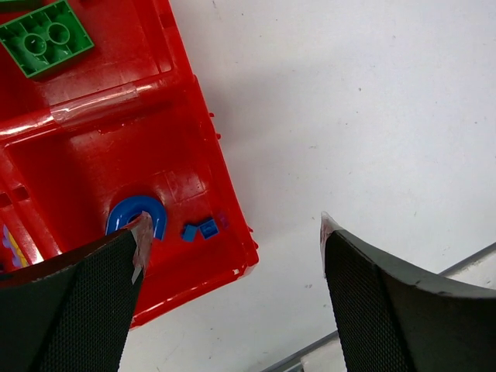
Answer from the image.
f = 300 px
Input: On the image's horizontal axis, does the green block @ (45, 37) fall left or right of the bins @ (194, 116)?
Output: Left.
Input: When the bins @ (194, 116) is moved to the green block @ (45, 37), is the motion up or down in the image?
Output: Up.
